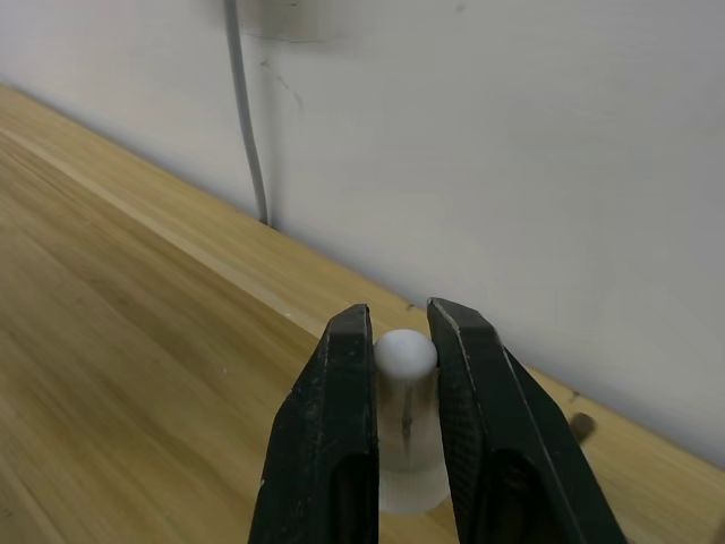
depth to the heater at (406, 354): 0.086 m
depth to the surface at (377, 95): 0.214 m
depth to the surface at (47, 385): 0.224 m
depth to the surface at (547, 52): 0.164 m
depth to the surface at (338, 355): 0.075 m
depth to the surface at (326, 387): 0.068 m
